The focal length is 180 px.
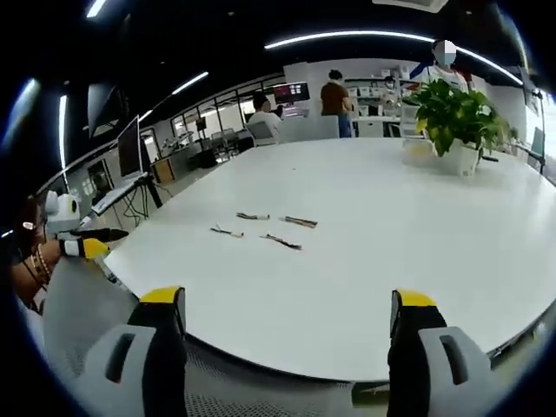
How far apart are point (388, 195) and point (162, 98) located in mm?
5831

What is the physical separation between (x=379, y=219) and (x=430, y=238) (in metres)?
0.110

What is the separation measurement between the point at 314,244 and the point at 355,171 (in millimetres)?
352

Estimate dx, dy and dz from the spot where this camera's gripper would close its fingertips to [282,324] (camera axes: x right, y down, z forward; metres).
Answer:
(-0.012, 0.078, 0.058)

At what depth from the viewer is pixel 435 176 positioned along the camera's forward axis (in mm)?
419

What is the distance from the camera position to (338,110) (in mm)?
2233

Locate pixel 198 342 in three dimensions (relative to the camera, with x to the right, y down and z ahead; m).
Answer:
(-0.109, 0.169, 0.171)

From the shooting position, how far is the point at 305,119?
1.184 m

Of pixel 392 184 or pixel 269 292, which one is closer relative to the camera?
pixel 269 292

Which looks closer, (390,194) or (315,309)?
(315,309)

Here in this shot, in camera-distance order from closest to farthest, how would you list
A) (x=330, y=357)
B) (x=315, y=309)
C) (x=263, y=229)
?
(x=330, y=357)
(x=315, y=309)
(x=263, y=229)

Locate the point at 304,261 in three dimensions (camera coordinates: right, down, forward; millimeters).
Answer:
(32, 76, 270)

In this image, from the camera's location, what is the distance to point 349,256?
0.258m

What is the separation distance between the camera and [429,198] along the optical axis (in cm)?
33.2

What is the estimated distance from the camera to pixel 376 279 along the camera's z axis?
0.688 ft

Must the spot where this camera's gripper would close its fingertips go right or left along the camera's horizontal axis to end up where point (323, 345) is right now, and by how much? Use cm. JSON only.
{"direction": "right", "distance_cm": 3.1}

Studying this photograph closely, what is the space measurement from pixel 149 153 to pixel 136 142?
222.07 inches

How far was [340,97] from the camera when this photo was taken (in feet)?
6.991

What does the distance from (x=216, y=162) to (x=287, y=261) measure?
4919mm

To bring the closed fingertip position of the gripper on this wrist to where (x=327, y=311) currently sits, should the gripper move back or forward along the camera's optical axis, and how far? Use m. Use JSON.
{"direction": "forward", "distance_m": 0.062}

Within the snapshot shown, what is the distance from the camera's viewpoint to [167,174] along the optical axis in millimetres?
4186

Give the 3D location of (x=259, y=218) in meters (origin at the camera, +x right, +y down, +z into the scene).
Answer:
(-0.054, 0.016, 0.402)

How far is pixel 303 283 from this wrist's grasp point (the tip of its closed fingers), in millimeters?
116

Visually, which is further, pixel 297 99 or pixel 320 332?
pixel 297 99

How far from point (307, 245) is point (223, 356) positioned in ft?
0.703

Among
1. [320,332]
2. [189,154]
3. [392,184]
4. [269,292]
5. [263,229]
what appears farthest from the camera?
[189,154]

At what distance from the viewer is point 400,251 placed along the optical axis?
0.776 feet
